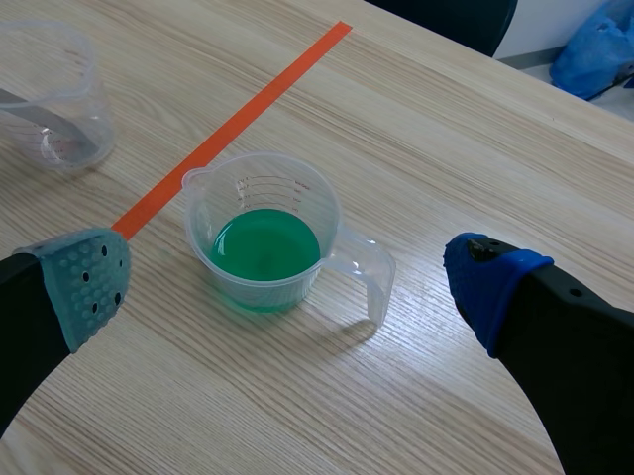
the green liquid at pixel column 264, row 247 vs the point at column 274, row 289 depth delta = 7.7 centimetres
estimated 3D distance, the point at column 274, row 289 to the green liquid at pixel column 264, row 247 = 8.2 centimetres
the point at column 189, row 28 vs the point at column 384, row 284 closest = The point at column 384, row 284
the point at column 454, row 248 z distance from camera = 10.7 centimetres
measured depth of the point at column 416, row 166 = 37.6 centimetres
the point at column 384, row 284 to the point at column 416, row 166 straight line = 16.7 centimetres
